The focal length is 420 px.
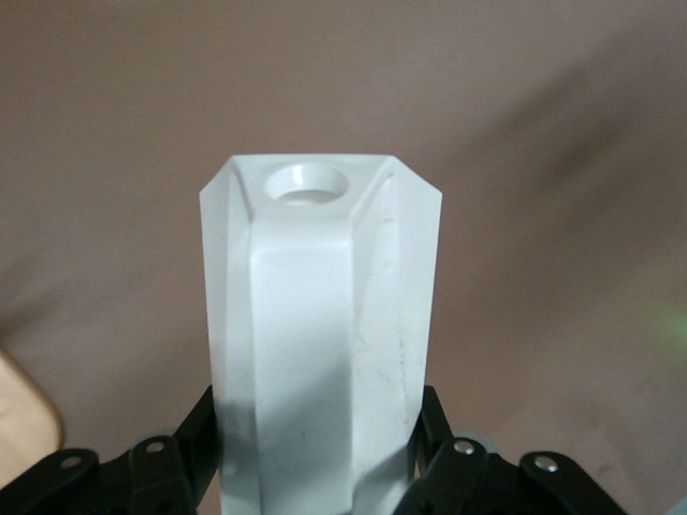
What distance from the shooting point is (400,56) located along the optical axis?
0.552m

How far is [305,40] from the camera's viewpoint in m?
0.528

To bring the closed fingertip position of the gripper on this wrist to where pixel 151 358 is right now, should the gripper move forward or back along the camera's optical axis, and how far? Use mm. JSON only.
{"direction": "forward", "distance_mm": 363}

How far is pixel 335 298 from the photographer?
0.089 meters

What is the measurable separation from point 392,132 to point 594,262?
1.224 feet

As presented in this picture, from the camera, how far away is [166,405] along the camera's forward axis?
0.535m

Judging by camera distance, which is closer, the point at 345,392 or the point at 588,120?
the point at 345,392

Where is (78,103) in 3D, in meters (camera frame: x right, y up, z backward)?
(-0.316, 0.187, -0.485)

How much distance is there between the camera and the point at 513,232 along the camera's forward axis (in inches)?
23.88

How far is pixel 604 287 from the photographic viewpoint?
2.116 ft

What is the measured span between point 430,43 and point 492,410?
0.535 meters

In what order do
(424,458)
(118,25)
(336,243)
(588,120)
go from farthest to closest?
1. (588,120)
2. (118,25)
3. (424,458)
4. (336,243)

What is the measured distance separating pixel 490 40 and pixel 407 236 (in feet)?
1.917

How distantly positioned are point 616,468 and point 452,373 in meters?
0.349

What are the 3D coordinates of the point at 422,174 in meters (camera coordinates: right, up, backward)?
(0.104, 0.121, -0.573)

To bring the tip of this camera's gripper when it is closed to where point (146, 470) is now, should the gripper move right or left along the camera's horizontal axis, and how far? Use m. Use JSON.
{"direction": "left", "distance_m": 0.039}

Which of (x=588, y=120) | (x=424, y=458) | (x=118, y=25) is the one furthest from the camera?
(x=588, y=120)

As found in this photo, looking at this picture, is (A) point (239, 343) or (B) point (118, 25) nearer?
(A) point (239, 343)

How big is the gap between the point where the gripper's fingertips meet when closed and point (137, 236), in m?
0.437

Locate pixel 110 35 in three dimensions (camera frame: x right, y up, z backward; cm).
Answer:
(-27.9, 26.6, -48.5)

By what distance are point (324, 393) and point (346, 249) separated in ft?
0.111

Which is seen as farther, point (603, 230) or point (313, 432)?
point (603, 230)

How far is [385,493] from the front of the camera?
12.3 centimetres

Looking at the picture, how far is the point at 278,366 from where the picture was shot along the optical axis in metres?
0.092

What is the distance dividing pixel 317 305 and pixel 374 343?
0.084ft

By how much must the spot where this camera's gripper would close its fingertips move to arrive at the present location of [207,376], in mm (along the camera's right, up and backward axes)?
(-172, -87, -378)

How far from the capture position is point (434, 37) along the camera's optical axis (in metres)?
0.559
